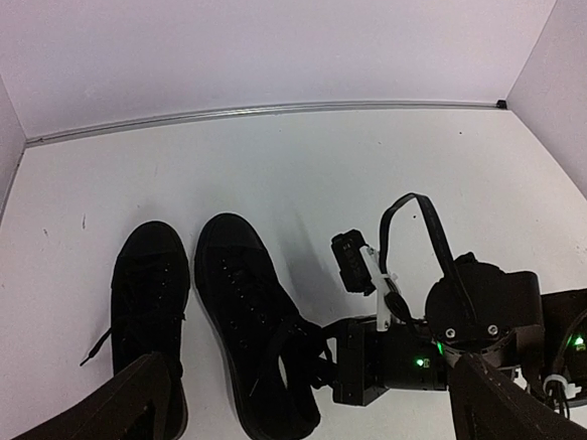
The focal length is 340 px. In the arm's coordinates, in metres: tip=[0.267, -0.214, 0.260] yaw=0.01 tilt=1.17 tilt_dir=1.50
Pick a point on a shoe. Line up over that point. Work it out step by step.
Shoe: at (260, 326)
Where the gripper would land: (266, 422)
Offset right in the picture: about -0.011 m
Offset up in the picture: about 0.087 m
Picture right, in the arm's axes = (cos(yaw), sin(yaw)) = (cos(0.01), sin(0.01)) = (1.000, 0.010)
Picture up, in the arm's axes = (-sin(yaw), cos(yaw)) = (-0.010, 1.000)
Move = offset right * picture right + offset up * picture up = -0.011 * (1.000, 0.010) + 0.087 * (-0.010, 1.000) = (-0.012, 0.087) m
New position = tip + move = (0.267, -0.214) + (-0.012, 0.087) = (0.255, -0.127) m
Distance to move = sqrt((-0.012)^2 + 0.087^2) = 0.088 m
Lined up already (within 0.02 m)? 0.088 >= 0.02, so no
